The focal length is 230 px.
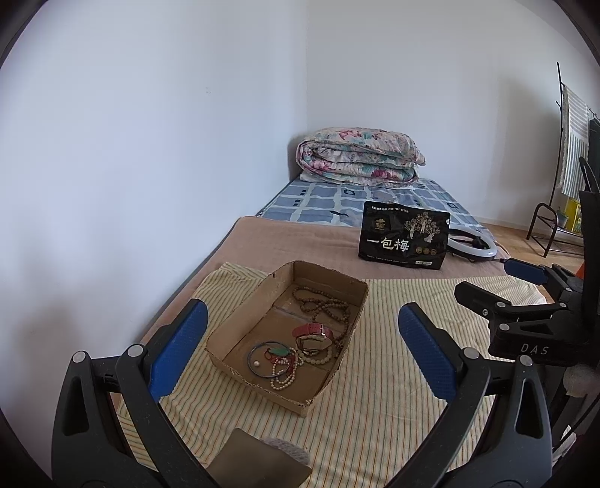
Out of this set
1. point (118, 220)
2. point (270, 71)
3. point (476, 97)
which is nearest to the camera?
point (118, 220)

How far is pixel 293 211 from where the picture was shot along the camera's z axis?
0.914 metres

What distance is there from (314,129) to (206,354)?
166.3 centimetres

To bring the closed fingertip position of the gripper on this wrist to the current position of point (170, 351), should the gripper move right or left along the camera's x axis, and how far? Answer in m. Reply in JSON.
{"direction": "left", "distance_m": 0.053}

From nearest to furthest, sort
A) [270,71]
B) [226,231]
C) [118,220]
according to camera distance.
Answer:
[118,220]
[226,231]
[270,71]

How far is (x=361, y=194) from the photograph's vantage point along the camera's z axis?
1.123 meters

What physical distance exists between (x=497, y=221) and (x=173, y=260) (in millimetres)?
2402

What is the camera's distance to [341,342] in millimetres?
349

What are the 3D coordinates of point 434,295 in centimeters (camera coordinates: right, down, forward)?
(29.9, 13.3, 44.6)

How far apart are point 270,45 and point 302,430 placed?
1200mm

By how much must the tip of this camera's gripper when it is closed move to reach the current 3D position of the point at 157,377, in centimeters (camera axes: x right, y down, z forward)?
(-5.3, 1.7, -7.0)

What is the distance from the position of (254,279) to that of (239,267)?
56 mm

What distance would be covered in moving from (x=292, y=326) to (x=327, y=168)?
103.5 cm

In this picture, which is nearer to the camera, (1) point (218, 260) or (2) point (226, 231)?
(1) point (218, 260)

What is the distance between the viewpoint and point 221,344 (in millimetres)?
311

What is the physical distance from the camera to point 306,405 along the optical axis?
0.213 meters

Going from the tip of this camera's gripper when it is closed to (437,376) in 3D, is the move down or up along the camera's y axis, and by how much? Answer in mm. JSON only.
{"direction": "down", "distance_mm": 21}

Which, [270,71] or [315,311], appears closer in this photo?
[315,311]

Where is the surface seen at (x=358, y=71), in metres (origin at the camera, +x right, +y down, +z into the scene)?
(0.421, -1.210, 1.343)

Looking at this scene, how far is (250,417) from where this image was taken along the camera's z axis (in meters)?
0.235

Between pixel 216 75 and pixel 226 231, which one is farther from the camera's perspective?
pixel 226 231

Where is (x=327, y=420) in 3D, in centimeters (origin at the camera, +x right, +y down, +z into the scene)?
(3.6, 24.7, 23.7)

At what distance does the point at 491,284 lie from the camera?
45.0cm

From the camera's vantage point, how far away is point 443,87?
1227mm

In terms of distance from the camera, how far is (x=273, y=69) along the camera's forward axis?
0.836 metres

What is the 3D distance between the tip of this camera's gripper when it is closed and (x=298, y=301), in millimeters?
320

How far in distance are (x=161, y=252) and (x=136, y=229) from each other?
0.086 meters
